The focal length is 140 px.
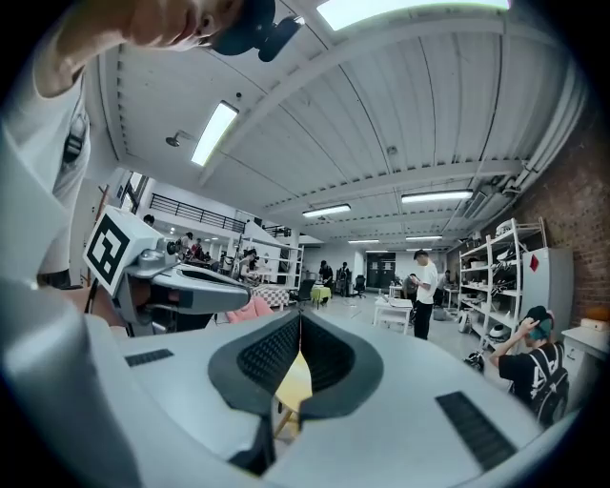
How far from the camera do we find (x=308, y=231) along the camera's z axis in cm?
522.9

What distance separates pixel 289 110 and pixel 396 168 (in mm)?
1800

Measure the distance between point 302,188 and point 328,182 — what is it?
606 millimetres

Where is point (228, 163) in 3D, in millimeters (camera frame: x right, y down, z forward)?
(-1379, -1427, 2291)

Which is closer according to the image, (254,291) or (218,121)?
(218,121)

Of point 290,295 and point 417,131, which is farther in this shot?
point 290,295

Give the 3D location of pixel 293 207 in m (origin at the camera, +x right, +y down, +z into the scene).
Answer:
(-0.248, -0.828, 3.494)

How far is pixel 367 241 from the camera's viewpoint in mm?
5239

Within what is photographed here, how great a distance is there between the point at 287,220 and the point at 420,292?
13.722 ft

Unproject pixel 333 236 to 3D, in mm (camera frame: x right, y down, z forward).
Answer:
(1146, -147, 5404)

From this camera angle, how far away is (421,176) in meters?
1.728

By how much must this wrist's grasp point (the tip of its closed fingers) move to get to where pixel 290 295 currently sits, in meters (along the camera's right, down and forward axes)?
(-0.371, 1.574, 3.949)

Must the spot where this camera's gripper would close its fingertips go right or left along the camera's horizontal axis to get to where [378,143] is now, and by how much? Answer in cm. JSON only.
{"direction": "right", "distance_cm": 100.8}

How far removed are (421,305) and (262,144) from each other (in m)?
3.473

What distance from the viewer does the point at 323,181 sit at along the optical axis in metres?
2.654

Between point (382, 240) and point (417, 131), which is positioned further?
point (382, 240)

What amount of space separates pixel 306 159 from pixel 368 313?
453.9 centimetres

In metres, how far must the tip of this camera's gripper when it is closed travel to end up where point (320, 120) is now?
1.963

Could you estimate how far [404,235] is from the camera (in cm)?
493.3

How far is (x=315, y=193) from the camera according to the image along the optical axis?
3.035 metres

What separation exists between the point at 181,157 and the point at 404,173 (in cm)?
386.1

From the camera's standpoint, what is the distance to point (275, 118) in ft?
4.632

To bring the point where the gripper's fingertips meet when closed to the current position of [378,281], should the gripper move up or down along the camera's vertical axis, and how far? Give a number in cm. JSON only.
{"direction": "down", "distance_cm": 181.8}

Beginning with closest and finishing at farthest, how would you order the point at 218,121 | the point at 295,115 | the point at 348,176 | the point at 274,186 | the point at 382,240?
the point at 218,121 → the point at 295,115 → the point at 348,176 → the point at 274,186 → the point at 382,240

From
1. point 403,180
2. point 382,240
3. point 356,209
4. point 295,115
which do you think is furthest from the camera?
point 382,240

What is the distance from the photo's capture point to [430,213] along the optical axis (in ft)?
9.851

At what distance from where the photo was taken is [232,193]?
11.286 ft
